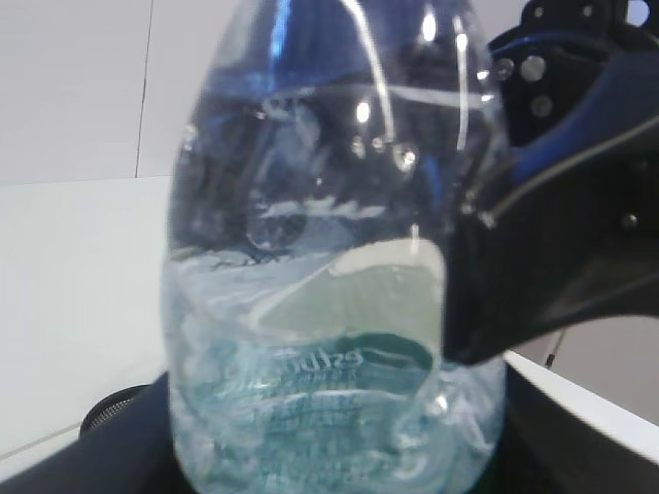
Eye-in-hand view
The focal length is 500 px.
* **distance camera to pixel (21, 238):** 28 in
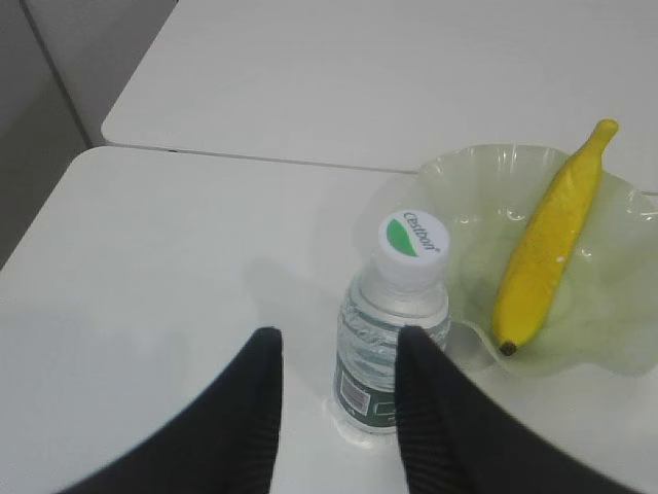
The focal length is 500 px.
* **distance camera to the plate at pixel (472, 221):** 18 in
